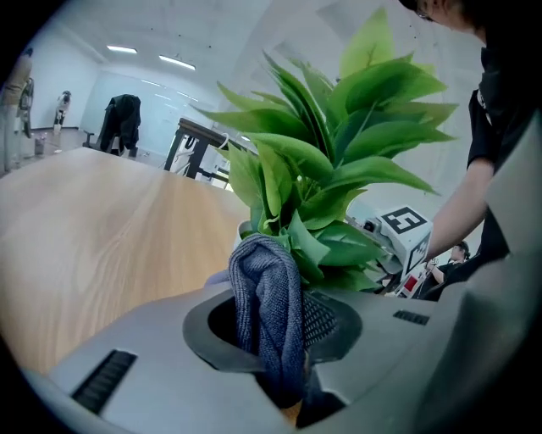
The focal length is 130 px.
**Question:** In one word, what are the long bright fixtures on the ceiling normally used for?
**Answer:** Lighting

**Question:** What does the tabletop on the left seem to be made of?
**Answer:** Wood or wood laminate

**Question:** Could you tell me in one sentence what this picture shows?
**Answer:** A gripper holds a bunched-up dark cloth next to a leafy green plant at a wooden table, with a person standing on the right in a bright room.

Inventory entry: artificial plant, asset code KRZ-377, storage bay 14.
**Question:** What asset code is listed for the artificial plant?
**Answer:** KRZ-377

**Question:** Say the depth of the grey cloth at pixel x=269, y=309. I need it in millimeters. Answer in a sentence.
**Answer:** The depth is 75 millimetres.

